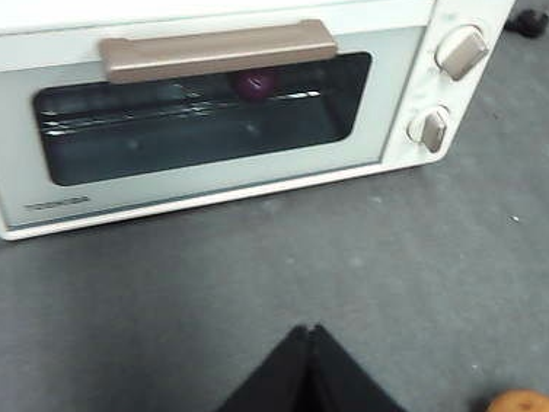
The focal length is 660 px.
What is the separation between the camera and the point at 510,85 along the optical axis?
69.7 centimetres

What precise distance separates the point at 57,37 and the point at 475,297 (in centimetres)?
35.9

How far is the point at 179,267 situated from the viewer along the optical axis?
1.686ft

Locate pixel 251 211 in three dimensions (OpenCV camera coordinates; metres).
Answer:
(-0.019, 0.005, 0.555)

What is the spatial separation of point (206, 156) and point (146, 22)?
0.132 metres

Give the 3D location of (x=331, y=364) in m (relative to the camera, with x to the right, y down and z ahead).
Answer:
(0.009, 0.026, 0.109)

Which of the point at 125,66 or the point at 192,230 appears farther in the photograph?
the point at 192,230

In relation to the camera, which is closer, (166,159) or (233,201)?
(166,159)

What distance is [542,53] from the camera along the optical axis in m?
0.738

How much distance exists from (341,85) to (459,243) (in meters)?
0.185

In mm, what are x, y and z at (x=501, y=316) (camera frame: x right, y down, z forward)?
(179, 88, 513)

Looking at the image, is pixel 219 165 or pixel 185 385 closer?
pixel 185 385

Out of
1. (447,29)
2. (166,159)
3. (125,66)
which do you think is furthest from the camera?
(166,159)

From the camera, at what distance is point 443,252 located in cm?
54.8

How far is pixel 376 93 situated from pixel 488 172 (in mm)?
190

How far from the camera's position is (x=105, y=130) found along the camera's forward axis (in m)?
0.434

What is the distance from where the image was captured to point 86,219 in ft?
1.612

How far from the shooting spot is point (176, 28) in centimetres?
37.9

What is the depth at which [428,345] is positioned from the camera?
19.36 inches

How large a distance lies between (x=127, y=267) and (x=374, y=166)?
215 millimetres

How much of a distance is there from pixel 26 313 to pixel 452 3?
360 mm

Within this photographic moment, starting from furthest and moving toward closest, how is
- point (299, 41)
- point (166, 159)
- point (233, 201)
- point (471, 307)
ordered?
point (233, 201), point (471, 307), point (166, 159), point (299, 41)

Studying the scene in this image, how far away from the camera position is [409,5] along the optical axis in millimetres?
418
